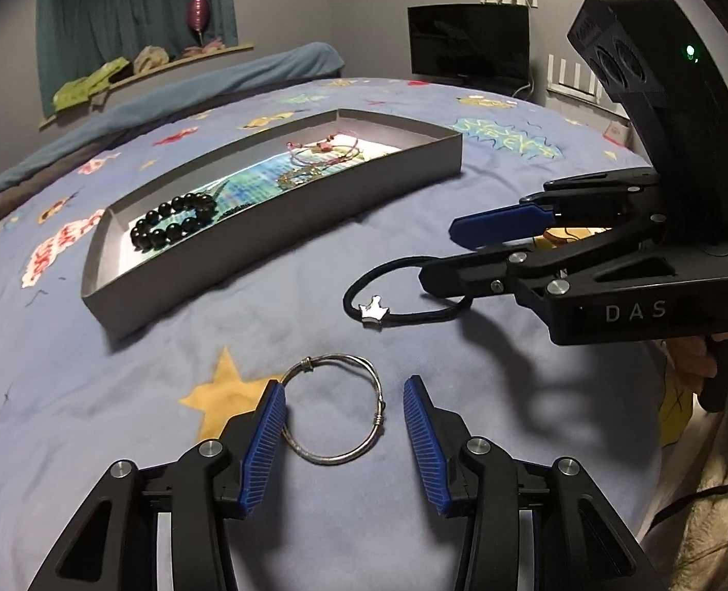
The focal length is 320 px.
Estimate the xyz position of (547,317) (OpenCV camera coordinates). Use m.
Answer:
(0.055, 0.006, 0.083)

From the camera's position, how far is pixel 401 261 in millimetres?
165

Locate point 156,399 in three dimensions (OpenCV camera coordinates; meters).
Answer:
(-0.092, 0.046, 0.114)

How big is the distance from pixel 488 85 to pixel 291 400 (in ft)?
5.453

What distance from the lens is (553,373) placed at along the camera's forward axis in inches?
4.90

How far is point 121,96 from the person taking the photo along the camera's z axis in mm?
1307

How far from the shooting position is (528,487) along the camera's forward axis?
6.2 cm

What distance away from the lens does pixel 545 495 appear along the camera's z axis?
60 millimetres

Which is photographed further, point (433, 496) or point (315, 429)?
point (315, 429)

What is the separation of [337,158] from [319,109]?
352 millimetres

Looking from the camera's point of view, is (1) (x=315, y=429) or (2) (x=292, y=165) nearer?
(1) (x=315, y=429)

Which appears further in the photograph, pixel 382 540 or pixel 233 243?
pixel 233 243

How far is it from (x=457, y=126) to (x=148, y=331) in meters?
0.426

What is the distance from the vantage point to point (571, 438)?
0.332ft

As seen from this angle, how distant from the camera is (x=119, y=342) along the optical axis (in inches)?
5.66

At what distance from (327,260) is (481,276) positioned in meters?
0.087

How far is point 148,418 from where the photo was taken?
0.350 feet

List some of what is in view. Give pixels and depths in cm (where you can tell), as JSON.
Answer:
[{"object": "thin silver wire bangle", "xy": [329, 410]}, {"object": "black cord bracelet", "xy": [400, 299]}, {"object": "blue bedspread", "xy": [295, 289], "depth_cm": 16.0}]
